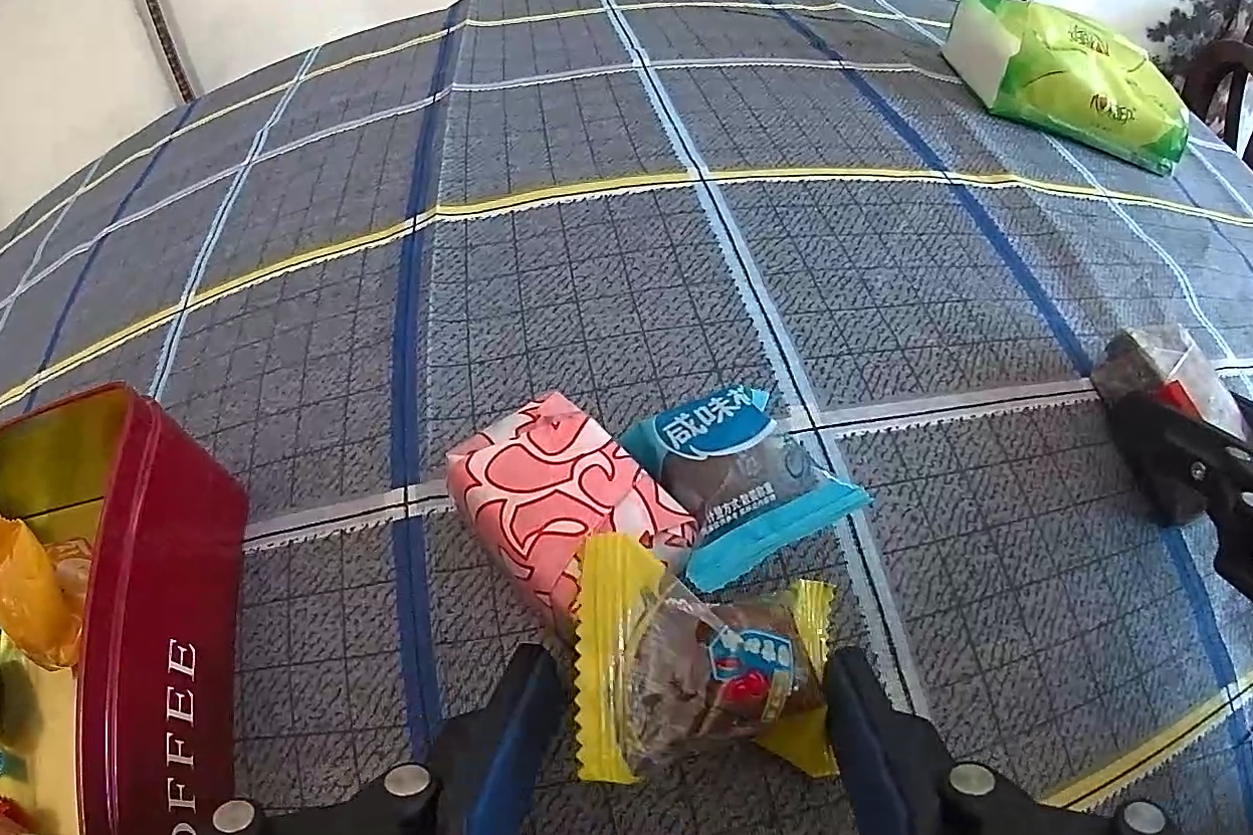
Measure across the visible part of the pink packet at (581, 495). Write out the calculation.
Real span ≈ 3.3 cm
Endpoints: (500, 563), (630, 456)
Span in the image = sqrt((630 - 500)^2 + (563 - 456)^2) = 168 px
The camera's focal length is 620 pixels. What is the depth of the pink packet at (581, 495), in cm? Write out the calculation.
Distance from the camera = focal length * real span / span in the image = 620 * 3.3 / 168 = 12.2 cm
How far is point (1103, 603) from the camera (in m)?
0.136
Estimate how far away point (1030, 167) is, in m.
0.228
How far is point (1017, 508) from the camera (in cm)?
14.7
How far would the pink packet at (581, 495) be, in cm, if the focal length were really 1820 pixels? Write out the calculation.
Distance from the camera = focal length * real span / span in the image = 1820 * 3.3 / 168 = 35.8 cm
